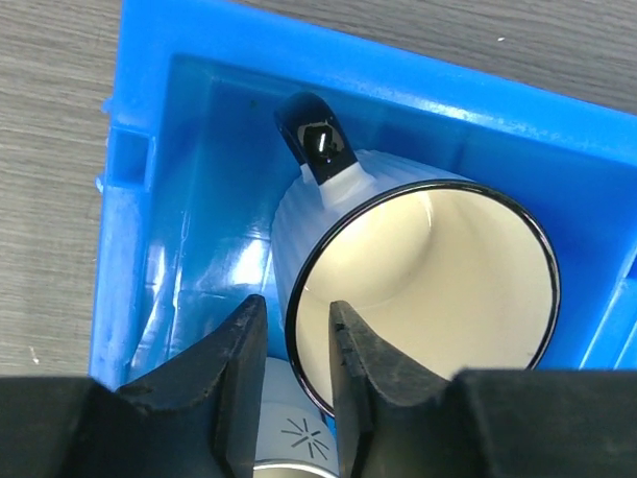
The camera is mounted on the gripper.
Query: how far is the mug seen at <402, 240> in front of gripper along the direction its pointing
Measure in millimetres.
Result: Still 30 mm.
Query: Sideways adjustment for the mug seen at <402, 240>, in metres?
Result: 0.040 m to the right, approximately.
